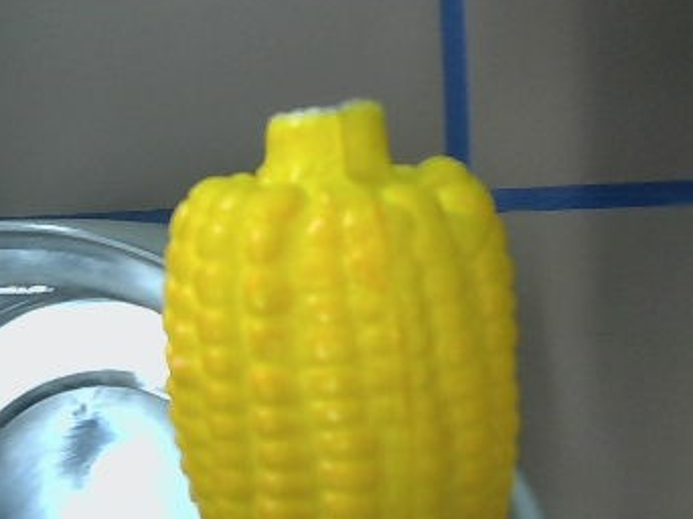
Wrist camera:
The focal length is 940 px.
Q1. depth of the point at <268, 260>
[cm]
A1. 11.3

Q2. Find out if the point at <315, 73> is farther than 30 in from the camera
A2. No

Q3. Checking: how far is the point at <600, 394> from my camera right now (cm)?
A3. 38.8

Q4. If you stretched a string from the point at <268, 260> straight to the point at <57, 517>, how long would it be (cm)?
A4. 28.5

